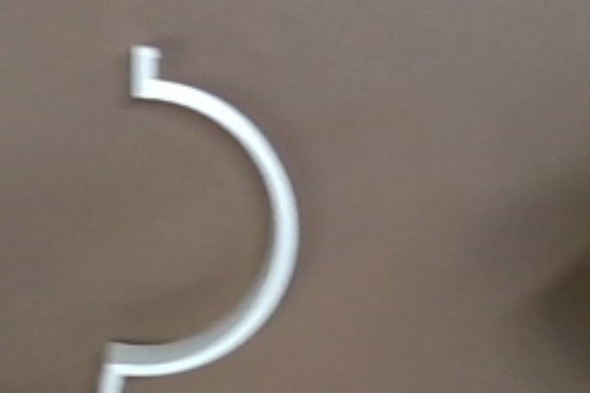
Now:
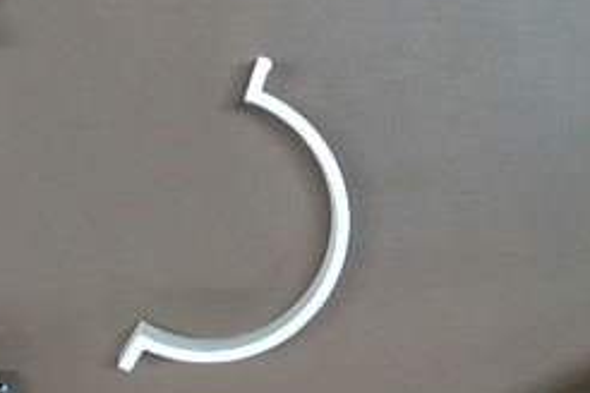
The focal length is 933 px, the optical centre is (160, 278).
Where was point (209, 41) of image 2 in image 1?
[83, 42]
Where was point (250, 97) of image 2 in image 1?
[138, 92]
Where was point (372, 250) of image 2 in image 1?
[323, 202]
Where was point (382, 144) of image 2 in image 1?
[298, 91]
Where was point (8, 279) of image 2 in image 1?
out of view
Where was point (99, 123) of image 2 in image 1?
[0, 162]
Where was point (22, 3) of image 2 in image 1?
out of view
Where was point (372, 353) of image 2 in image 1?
[353, 303]
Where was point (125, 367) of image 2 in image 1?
out of view
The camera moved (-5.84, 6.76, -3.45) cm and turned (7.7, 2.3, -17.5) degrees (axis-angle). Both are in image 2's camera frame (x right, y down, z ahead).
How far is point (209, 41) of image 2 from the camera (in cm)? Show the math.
Match in image 1: (83, 42)
Lens distortion: small
Corrected for the turn = (83, 42) rotated by (-7.7, -2.3, 17.5) degrees = (102, 152)
Disparity in y = 152 - 41 = 111 px
Pixels from centre = 152 - 278 = -126 px
Depth = (focal length * move down - pixels from centre * move ahead) / disparity = (933 * 6.76 - (-126) * (-3.45)) / 111 = (6307.08 - 434.7) / 111 = 5872.38 / 111 = 52.9 cm
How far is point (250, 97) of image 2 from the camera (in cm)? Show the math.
Match in image 1: (138, 92)
Lens distortion: small
Corrected for the turn = (138, 92) rotated by (-7.7, -2.3, 17.5) degrees = (139, 214)
Disparity in y = 214 - 97 = 117 px
Pixels from centre = 214 - 278 = -64 px
Depth = (focal length * move down - pixels from centre * move ahead) / disparity = (933 * 6.76 - (-64) * (-3.45)) / 117 = (6307.08 - 220.8) / 117 = 6086.28 / 117 = 52.0 cm
